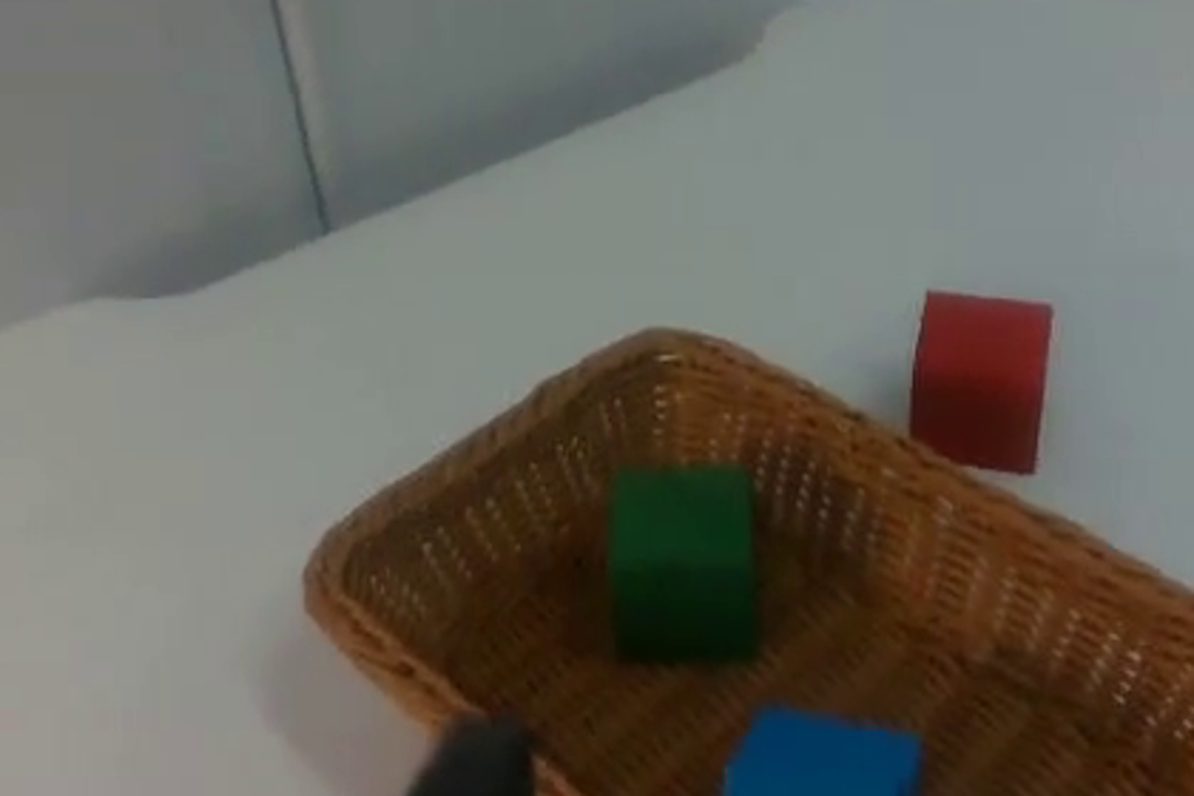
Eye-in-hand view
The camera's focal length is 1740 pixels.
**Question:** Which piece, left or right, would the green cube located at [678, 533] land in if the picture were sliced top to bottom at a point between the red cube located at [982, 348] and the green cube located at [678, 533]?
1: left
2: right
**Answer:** 1

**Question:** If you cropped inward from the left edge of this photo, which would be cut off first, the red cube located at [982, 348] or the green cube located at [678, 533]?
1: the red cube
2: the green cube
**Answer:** 2

